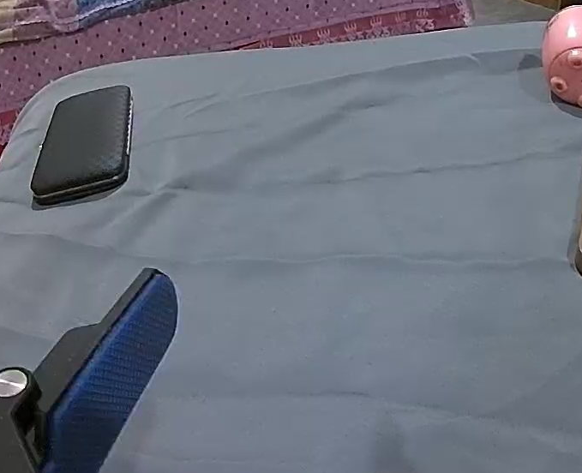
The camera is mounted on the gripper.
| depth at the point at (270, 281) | 29.1 centimeters |
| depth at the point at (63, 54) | 104.8 centimeters |
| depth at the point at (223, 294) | 28.8 centimeters |
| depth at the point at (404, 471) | 19.7 centimeters |
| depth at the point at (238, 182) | 36.4 centimeters |
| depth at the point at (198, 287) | 29.4 centimeters |
